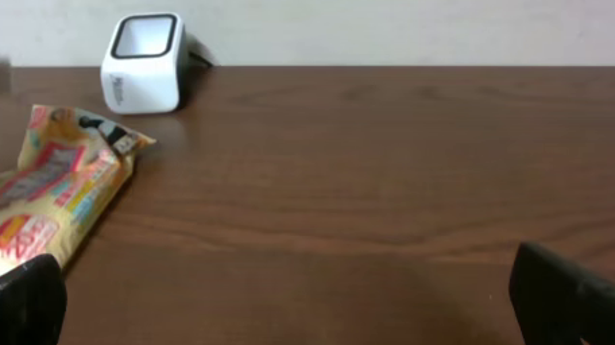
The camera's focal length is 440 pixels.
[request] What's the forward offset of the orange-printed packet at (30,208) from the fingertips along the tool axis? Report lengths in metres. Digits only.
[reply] 0.203
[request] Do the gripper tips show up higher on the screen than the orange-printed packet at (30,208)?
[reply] no
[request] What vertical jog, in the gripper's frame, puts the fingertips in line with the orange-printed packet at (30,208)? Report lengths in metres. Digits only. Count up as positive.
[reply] -0.119
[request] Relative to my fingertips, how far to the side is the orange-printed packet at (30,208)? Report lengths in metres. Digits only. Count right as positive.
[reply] -0.190
